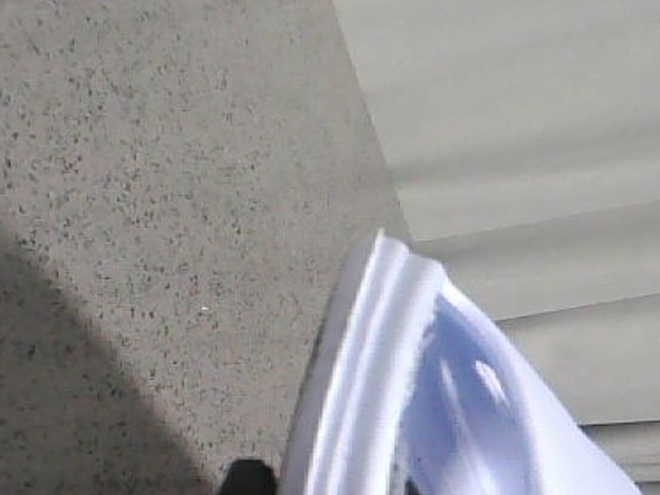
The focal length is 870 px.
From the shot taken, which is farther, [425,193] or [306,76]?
[425,193]

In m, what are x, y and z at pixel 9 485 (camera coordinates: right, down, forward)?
(-0.085, 0.063, 0.230)

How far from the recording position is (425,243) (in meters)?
0.763

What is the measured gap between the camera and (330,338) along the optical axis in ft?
0.342

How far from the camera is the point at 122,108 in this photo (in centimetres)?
31.3

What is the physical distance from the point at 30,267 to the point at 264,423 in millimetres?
176

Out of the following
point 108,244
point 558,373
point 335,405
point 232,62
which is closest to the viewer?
point 335,405

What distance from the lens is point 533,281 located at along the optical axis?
79.4cm

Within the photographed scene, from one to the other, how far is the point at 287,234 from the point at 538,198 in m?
0.321

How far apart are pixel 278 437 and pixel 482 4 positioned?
334mm

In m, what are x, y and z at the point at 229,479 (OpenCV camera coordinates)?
(-0.012, 0.028, 0.104)

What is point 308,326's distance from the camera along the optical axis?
0.473 metres

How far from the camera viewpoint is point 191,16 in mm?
377

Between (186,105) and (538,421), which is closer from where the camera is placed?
(538,421)

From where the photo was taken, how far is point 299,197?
0.486 metres

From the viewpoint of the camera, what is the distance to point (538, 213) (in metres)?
0.720

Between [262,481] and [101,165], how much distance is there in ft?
0.688

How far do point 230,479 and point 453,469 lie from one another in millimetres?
66

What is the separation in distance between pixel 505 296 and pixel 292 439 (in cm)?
73.2

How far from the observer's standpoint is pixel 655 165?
680 millimetres

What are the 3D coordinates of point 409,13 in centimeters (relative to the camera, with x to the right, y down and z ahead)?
(5.4, -16.0, 60.3)

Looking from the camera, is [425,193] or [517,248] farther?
[517,248]

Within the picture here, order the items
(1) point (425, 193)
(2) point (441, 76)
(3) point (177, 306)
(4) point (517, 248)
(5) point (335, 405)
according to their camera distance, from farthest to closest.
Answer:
1. (4) point (517, 248)
2. (1) point (425, 193)
3. (2) point (441, 76)
4. (3) point (177, 306)
5. (5) point (335, 405)
